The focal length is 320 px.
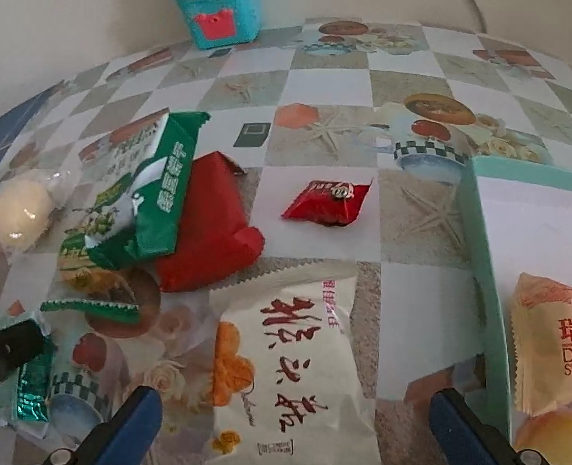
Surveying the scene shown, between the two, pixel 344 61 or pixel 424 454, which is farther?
pixel 344 61

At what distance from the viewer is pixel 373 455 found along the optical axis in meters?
0.089

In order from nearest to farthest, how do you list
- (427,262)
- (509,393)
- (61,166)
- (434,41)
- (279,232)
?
(509,393) < (427,262) < (279,232) < (61,166) < (434,41)

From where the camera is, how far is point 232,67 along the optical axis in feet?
0.916

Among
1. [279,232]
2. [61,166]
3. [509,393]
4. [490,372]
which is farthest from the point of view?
[61,166]

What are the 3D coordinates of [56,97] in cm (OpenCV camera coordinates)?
(-33.8, -22.1, 36.6)

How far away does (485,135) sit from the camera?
0.189 meters

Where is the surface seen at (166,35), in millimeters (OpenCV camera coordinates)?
(-161, -281, 367)

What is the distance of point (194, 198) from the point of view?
0.486 ft

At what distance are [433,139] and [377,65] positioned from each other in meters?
0.107

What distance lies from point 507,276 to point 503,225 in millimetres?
31

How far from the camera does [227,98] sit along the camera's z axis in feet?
0.800

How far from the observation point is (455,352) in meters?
0.117

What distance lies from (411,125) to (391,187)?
0.062 metres

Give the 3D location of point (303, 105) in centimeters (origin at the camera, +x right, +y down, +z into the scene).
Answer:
(1.2, -9.3, 22.3)

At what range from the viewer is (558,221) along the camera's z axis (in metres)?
0.142

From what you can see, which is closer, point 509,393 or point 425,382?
point 509,393

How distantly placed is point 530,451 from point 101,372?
18.0 centimetres

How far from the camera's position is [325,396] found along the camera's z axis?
0.099 metres

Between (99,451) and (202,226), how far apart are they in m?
0.098

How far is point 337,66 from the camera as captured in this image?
0.833ft

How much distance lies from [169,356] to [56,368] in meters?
0.078

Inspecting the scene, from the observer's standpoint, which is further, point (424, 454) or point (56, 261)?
point (56, 261)
